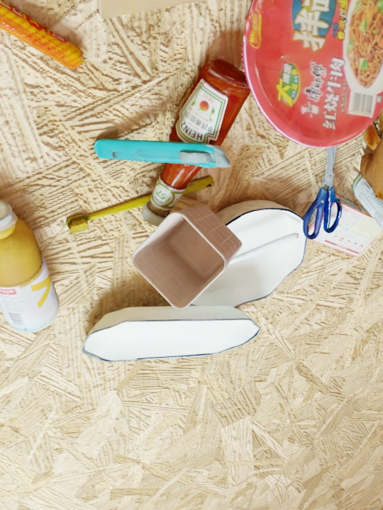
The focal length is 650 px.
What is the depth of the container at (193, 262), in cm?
79.6
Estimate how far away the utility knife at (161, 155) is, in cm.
70.2
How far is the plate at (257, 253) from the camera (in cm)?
93.9
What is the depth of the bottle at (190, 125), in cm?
73.5
